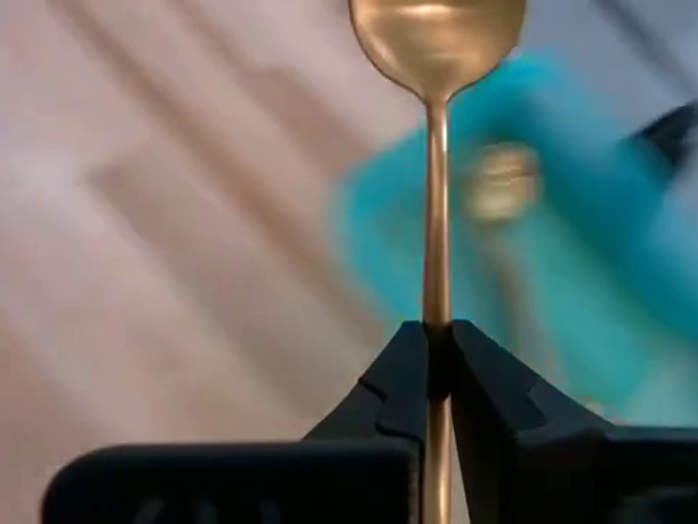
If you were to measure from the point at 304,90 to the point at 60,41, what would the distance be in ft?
0.383

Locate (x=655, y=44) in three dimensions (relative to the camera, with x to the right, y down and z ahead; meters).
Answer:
(0.890, -0.634, 1.290)

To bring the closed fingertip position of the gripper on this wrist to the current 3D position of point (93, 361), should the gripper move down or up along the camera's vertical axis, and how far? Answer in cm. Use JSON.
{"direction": "down", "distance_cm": 2.3}

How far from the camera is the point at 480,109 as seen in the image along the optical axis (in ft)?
0.818

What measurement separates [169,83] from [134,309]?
0.366 feet

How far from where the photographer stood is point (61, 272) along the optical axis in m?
0.214

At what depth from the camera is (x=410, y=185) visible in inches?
9.64

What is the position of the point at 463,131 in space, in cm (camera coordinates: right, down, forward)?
(6.1, -7.0, 24.8)

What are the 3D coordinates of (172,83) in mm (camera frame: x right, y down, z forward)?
(-87, -88, 241)

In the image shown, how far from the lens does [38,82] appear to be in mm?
232

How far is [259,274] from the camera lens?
0.226 meters

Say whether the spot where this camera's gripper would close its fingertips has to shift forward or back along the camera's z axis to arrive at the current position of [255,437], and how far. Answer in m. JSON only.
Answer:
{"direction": "forward", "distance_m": 0.101}

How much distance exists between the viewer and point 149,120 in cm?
23.5

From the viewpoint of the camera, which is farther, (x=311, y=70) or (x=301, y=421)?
(x=311, y=70)

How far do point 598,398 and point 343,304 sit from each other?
0.138 metres

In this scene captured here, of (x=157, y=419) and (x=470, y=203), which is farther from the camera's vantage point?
(x=470, y=203)

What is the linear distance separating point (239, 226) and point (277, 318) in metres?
0.047

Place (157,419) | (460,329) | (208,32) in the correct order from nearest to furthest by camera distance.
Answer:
(460,329), (157,419), (208,32)

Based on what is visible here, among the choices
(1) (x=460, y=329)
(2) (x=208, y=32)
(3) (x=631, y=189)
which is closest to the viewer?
(1) (x=460, y=329)

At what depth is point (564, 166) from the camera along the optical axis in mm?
247

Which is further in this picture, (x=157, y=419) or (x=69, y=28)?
(x=69, y=28)

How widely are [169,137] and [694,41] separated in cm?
167.1

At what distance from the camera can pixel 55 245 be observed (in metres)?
0.217

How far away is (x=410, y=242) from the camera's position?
239 mm

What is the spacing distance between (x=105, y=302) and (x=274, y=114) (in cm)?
11.9

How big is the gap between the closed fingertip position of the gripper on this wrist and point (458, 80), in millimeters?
63

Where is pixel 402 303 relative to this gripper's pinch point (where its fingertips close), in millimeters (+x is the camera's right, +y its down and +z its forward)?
(6, 2, 123)
